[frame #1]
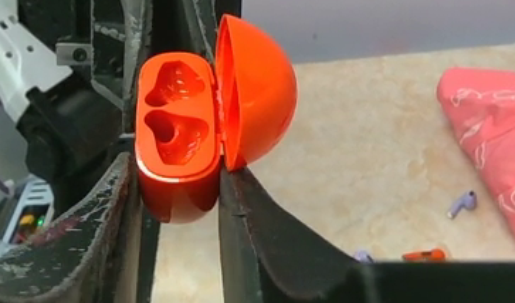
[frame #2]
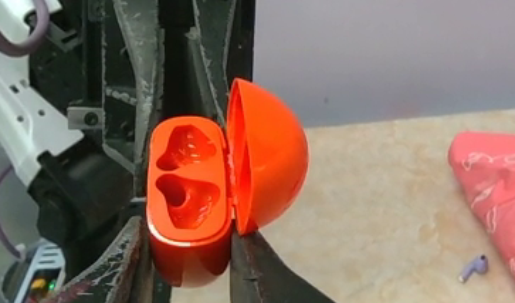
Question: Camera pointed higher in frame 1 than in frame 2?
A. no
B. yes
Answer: A

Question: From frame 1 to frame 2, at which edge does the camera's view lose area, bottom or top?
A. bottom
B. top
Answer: A

